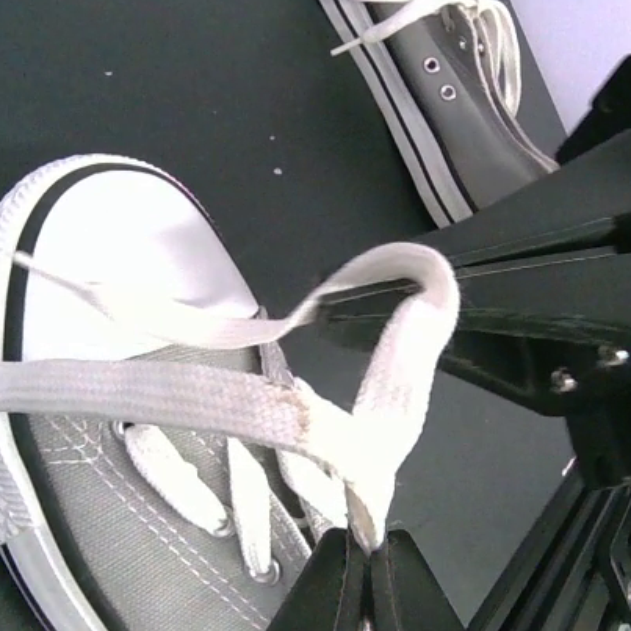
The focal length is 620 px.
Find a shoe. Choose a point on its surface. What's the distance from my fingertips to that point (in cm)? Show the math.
Where the fingertips would meet: pixel (365, 559), depth ≈ 9.6 cm
Shoe: pixel (431, 41), depth ≈ 33.6 cm
Forward = object depth - fingertip depth = 33.6 - 9.6 = 24.0 cm
Right of the fingertips ≈ 3.8 cm
Down from the fingertips ≈ -20.1 cm
Straight-line distance = √(forward² + right² + down²) = √(24.0² + 3.8² + (-20.1)²) = 31.5 cm
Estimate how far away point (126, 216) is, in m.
0.16
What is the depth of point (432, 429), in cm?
30.7
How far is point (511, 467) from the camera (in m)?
0.36
